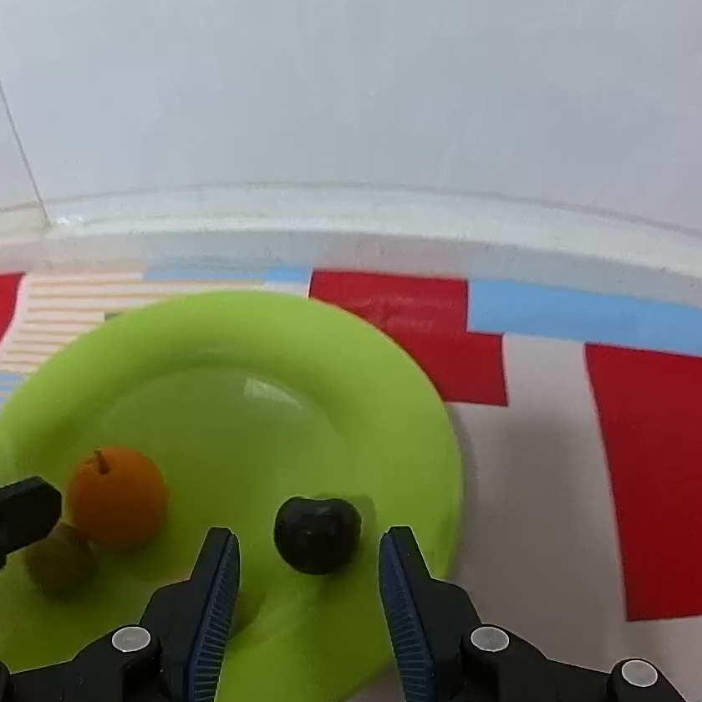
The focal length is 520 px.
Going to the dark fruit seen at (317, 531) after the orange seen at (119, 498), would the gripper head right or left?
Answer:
Right
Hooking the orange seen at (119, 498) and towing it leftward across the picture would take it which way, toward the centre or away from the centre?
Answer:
Away from the centre
